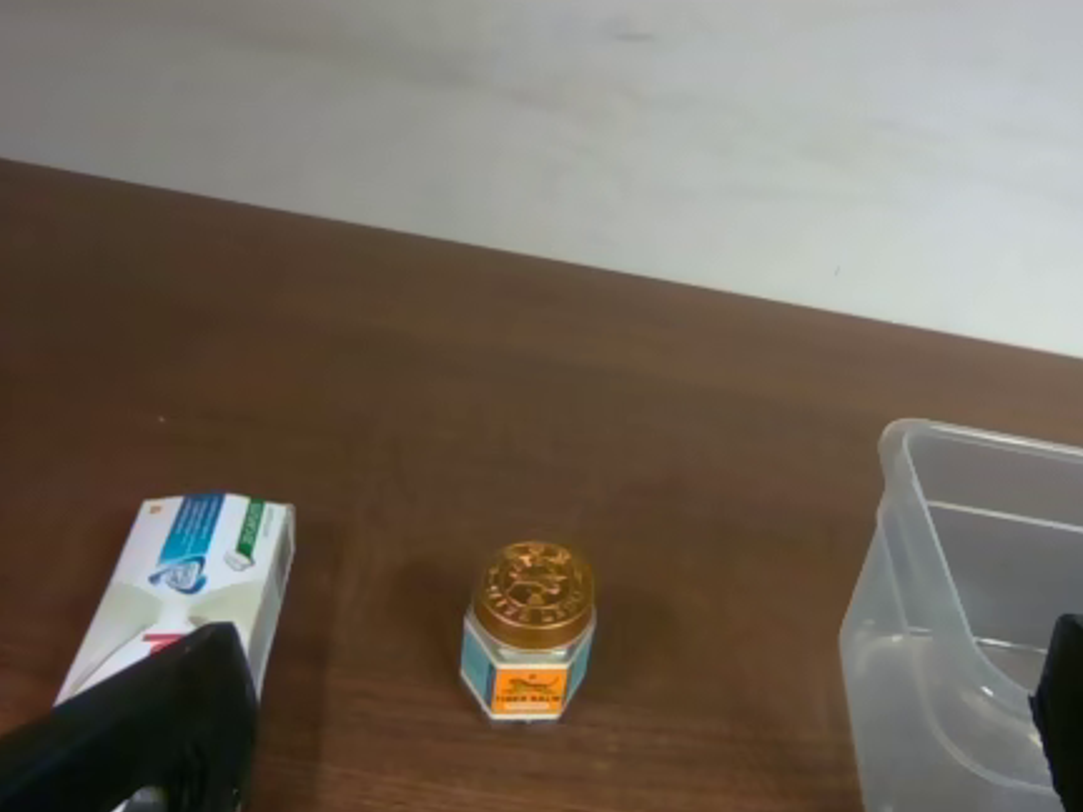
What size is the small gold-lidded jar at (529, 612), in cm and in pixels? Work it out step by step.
True size ≈ 5.9 cm
Endpoints: (521, 720), (535, 543)
Size in the image = √((535 - 521)² + (720 - 543)²) = 178 px
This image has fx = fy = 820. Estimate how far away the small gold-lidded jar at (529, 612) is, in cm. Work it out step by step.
Distance = focal length × true size / size in the image = 820 × 5.9 / 178 = 27.2 cm
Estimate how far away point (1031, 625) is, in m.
0.34
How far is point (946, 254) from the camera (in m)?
0.61
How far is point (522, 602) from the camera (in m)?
0.26
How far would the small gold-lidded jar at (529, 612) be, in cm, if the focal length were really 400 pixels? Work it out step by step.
Distance = focal length × true size / size in the image = 400 × 5.9 / 178 = 13.3 cm
